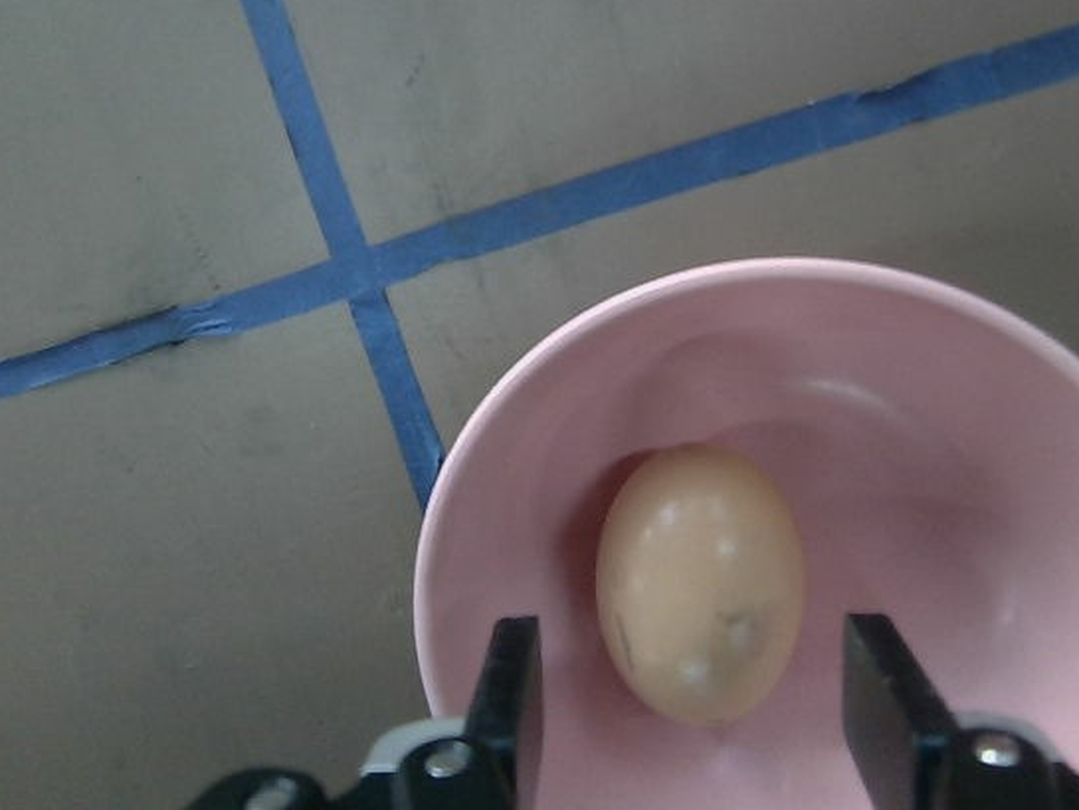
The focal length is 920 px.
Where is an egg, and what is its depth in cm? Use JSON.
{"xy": [701, 557], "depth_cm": 17.7}
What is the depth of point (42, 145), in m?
0.232
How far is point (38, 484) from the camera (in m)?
0.250
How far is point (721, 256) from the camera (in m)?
0.200
